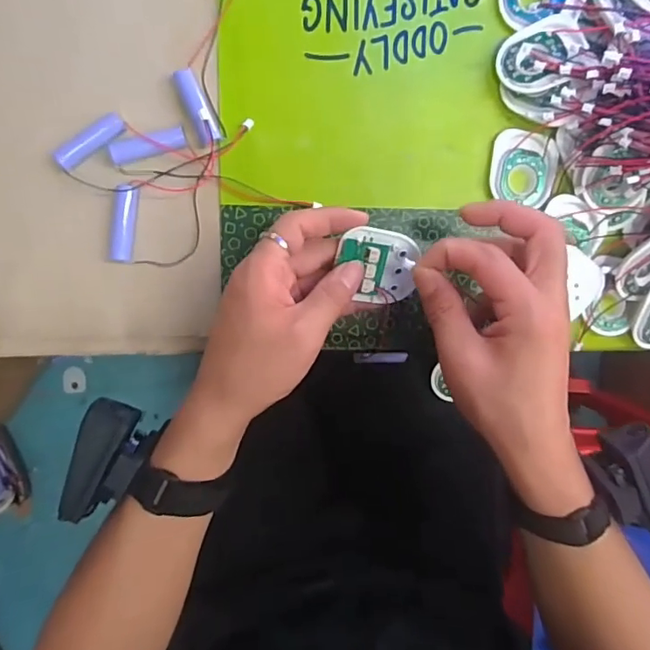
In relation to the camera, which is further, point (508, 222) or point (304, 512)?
point (304, 512)

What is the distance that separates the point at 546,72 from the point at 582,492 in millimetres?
275

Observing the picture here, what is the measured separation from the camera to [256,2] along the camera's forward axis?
1.151 feet

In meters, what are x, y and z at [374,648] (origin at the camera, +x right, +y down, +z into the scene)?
(0.039, 0.253, 0.407)

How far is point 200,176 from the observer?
1.153 ft

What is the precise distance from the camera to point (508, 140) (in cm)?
36.8

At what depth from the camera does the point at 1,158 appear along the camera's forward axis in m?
0.342

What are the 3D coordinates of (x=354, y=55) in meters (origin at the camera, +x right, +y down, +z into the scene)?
(0.020, -0.188, 0.362)

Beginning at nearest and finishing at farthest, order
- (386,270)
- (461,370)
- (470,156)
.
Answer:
(461,370), (386,270), (470,156)

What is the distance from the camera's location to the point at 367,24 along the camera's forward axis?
0.361m

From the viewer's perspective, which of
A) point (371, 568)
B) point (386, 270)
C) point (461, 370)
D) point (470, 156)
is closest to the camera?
point (461, 370)

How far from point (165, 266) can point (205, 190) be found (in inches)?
2.36

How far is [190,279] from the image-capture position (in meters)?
0.365

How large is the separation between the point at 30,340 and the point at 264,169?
19.7cm

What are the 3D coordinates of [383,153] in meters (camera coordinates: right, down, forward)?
(0.042, -0.122, 0.371)

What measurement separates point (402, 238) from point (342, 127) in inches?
3.79

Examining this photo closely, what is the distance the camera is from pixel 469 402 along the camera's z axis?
0.976ft

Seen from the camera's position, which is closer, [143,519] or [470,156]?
[143,519]

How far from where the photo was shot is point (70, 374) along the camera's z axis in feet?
3.545

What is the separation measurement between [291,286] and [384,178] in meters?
0.114

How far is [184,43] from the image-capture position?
35.2 cm

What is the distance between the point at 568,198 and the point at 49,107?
1.183 ft

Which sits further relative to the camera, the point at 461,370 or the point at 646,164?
the point at 646,164
